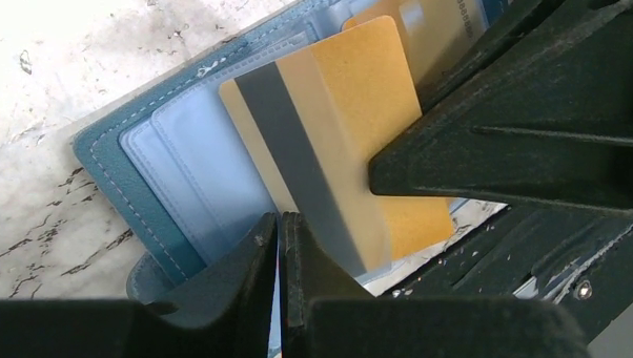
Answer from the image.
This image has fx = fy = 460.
[request] farther from camera: the point at x=212, y=243 or the point at x=89, y=36?
A) the point at x=89, y=36
B) the point at x=212, y=243
[reply] B
[request] farther from camera: the point at x=430, y=260 or the point at x=428, y=196?
A) the point at x=430, y=260
B) the point at x=428, y=196
[reply] A
[request] farther from camera: the point at x=278, y=7 or the point at x=29, y=127?
A) the point at x=278, y=7
B) the point at x=29, y=127
[reply] A
